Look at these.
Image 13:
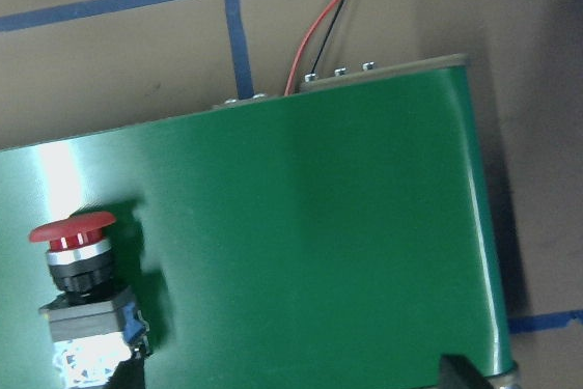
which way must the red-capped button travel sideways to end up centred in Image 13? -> right
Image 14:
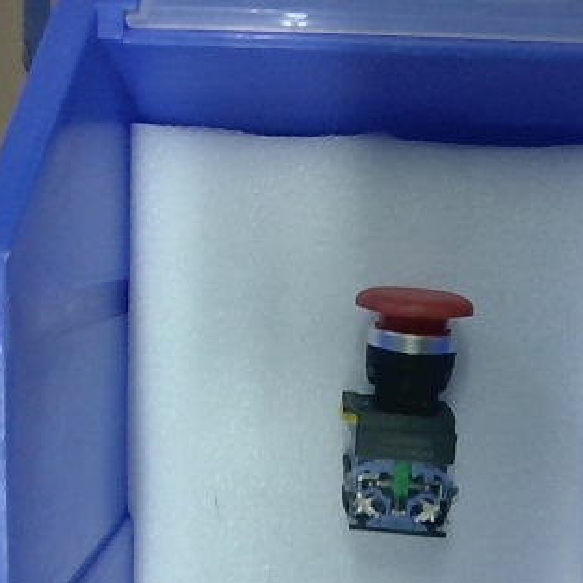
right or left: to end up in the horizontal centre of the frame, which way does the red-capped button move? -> left
